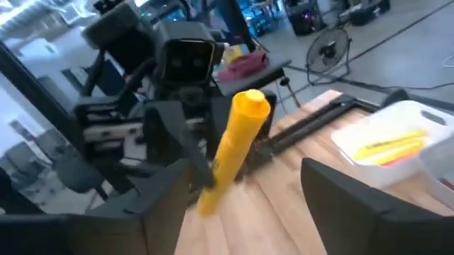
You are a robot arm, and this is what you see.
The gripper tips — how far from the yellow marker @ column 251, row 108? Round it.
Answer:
1 in
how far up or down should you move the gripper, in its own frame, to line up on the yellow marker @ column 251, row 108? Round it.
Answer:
up 1 in
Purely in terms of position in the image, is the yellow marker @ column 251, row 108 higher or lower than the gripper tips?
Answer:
higher
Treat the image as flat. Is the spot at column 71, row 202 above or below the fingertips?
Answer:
below
